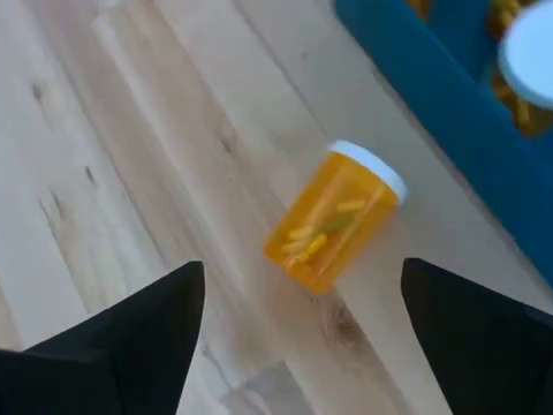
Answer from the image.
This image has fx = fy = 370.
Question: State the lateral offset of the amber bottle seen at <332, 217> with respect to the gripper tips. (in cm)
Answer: 2.0 centimeters right, approximately.

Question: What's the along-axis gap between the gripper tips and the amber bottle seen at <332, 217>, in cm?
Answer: Looks like 6.6 centimeters.

